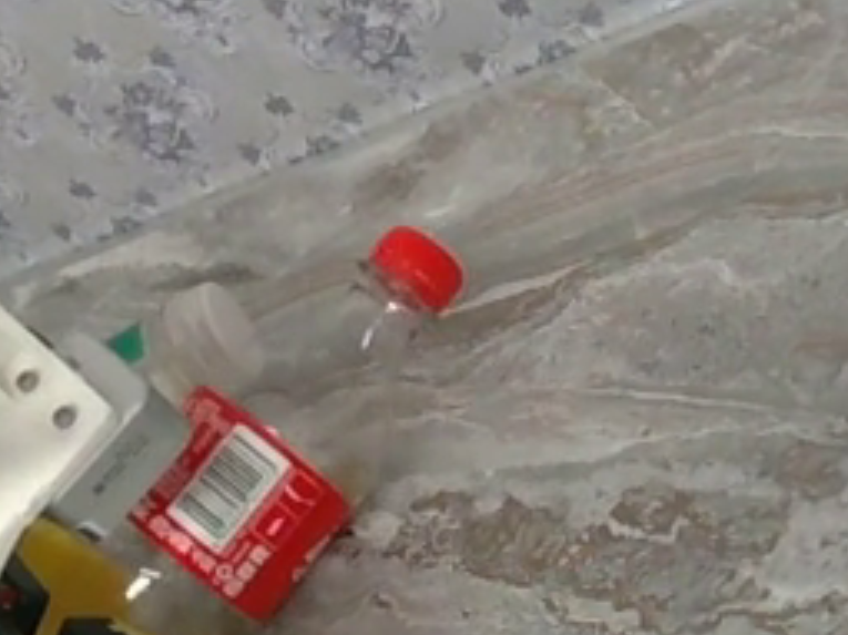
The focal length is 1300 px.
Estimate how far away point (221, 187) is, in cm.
62.2
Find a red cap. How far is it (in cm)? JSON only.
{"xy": [410, 270], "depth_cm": 42.3}
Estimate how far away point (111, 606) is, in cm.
41.0
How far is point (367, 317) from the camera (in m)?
0.481
